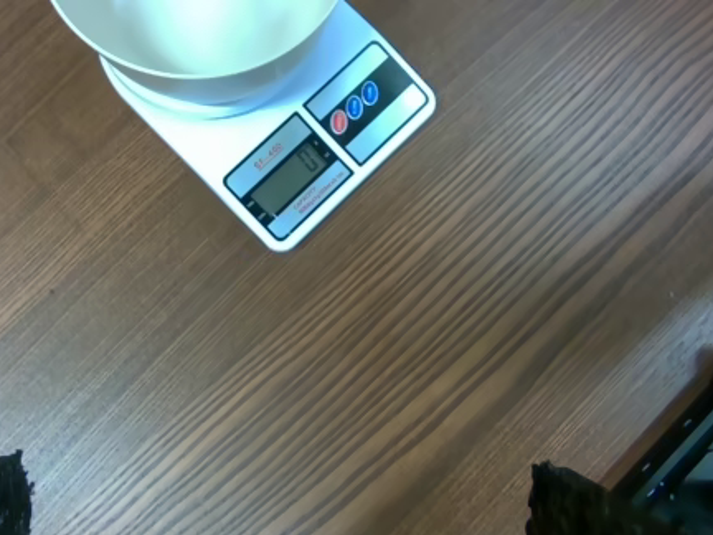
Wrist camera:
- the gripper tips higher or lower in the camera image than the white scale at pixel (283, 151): Lower.
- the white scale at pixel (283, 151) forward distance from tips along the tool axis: 280 millimeters.
